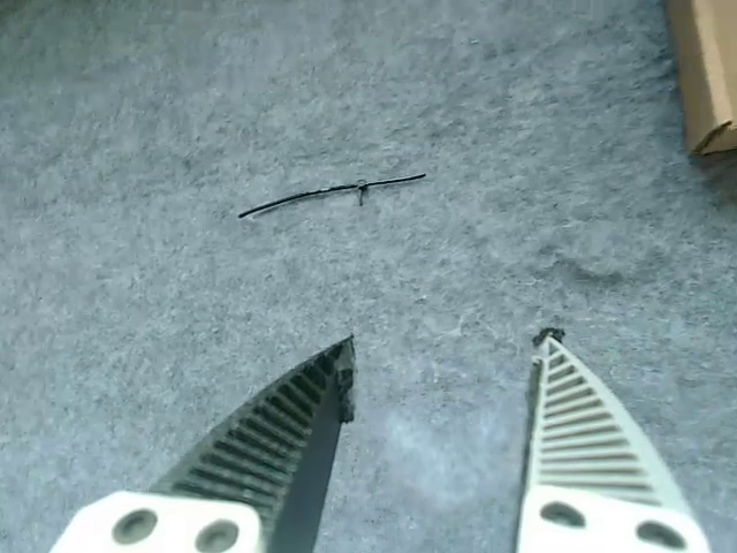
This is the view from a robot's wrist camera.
I want to know how far the box at <708, 69> is from the camera. (in centimetres) Return JSON.
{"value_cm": 18.6}
I want to know how far the point at <169, 506> is from the camera. (in centimetres) Return JSON.
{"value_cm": 7.7}
I want to know how far the point at <471, 531> is from the camera. (in centimetres) Return JSON.
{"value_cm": 25.2}
I want to know how far the point at <156, 38> is from the camera. (in centimetres) Return JSON.
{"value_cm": 32.1}
I want to know how far the point at <593, 527> is from the camera. (in centimetres) Return JSON.
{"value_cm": 7.1}
I want to know how far the point at <504, 298> is from the camera. (in centimetres) Return JSON.
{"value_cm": 24.9}
Can you see whether the point at <118, 165> or the point at <207, 489> is farther from the camera? Return JSON.
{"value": "point at <118, 165>"}
Taking depth into account, what's the distance between the box at <708, 69> and the point at <156, 38> in centimetres? Return JSON.
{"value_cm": 29.5}
